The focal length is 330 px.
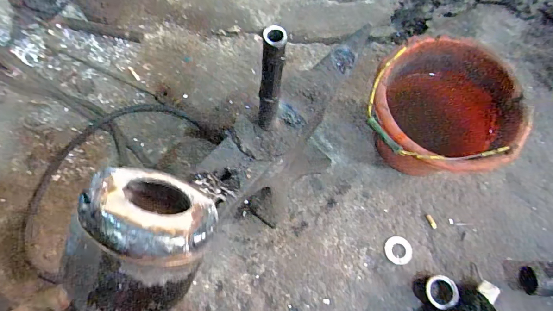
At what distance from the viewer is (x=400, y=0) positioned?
0.962 metres

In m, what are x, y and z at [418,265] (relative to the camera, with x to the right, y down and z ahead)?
(0.292, 0.227, 0.675)

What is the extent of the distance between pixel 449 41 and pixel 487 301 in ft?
1.671

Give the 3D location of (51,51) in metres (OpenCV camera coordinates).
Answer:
(-0.573, -0.266, 0.838)

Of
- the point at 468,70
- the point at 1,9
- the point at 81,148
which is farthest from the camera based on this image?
the point at 1,9

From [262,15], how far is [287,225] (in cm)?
59.6

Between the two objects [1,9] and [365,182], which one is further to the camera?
[1,9]

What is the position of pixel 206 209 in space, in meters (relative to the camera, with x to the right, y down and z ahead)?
(-0.034, 0.026, 0.158)

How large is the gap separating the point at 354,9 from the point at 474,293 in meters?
0.767

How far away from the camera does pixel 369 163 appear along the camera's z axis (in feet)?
2.489

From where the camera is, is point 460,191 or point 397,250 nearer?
point 397,250

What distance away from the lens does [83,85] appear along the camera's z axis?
0.807 m

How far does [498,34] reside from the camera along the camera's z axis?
3.178ft

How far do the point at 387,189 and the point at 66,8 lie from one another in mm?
917

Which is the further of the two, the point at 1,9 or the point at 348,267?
the point at 1,9

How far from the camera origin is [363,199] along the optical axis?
0.725 m

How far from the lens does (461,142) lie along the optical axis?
0.668m

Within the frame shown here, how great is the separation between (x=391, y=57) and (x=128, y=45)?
653 millimetres

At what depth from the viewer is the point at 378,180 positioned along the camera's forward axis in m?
0.746

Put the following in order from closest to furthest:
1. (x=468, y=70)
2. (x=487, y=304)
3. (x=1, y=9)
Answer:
(x=487, y=304), (x=468, y=70), (x=1, y=9)

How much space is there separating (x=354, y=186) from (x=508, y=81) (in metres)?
0.352

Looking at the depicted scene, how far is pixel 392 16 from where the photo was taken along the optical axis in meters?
0.949

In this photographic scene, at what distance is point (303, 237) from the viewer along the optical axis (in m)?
0.689
